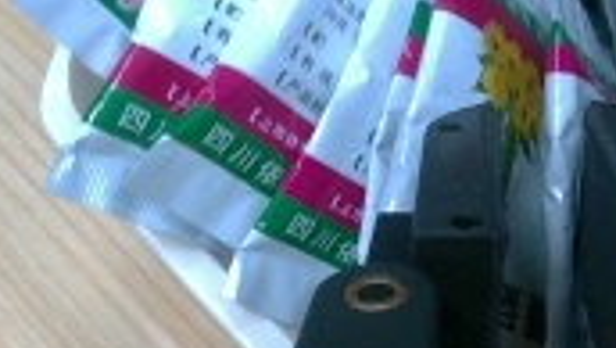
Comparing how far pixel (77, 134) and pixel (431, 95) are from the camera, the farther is pixel (77, 134).
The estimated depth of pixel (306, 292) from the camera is 14 centimeters.
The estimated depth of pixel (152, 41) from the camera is 12 centimeters.
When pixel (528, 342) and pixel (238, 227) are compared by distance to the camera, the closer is pixel (528, 342).
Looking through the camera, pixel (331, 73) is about 13 centimeters away.
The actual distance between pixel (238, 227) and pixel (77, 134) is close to 3 centimeters.
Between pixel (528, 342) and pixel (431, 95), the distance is 3 centimeters.
